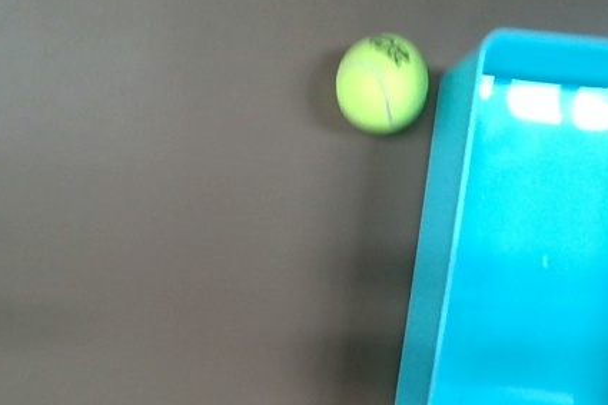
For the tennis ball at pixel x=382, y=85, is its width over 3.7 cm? Yes.
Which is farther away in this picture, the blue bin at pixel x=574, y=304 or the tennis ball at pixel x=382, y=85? blue bin
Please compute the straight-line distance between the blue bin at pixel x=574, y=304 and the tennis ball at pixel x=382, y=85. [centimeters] 26.8
